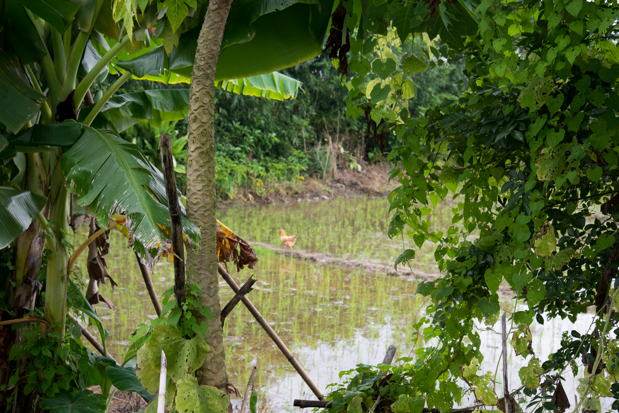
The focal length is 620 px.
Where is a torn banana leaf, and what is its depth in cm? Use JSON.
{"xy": [122, 190], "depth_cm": 308.3}
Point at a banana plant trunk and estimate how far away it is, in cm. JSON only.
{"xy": [57, 247], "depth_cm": 367.5}
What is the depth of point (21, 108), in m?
3.29
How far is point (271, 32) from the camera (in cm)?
388.4
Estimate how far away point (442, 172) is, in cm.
296.3
